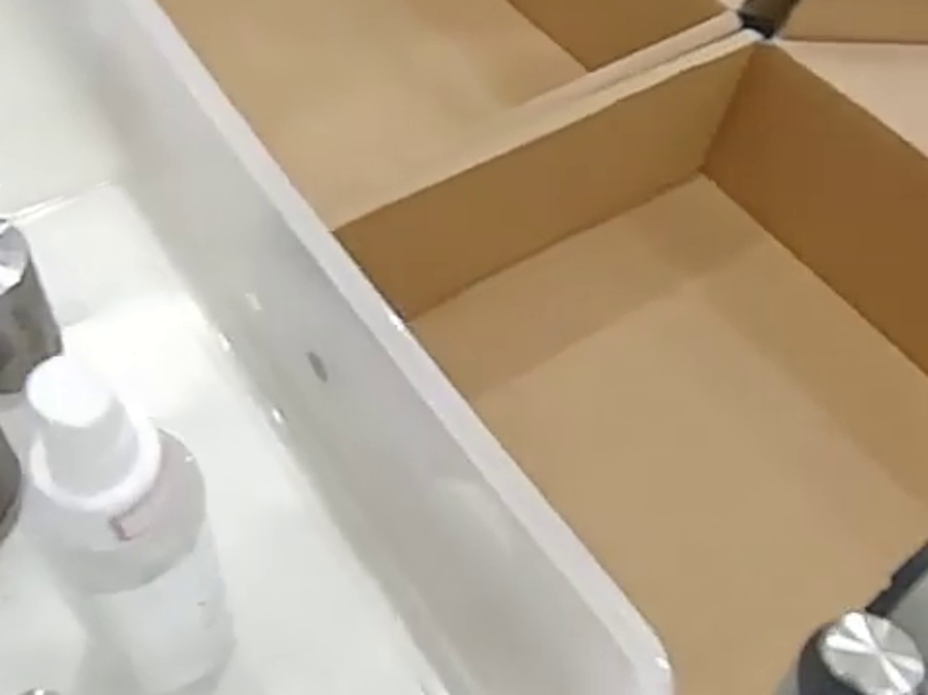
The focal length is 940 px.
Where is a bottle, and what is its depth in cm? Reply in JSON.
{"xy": [110, 486], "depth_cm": 18.4}
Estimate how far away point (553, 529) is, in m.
0.205
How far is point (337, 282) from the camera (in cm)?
23.9
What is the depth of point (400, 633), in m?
0.291
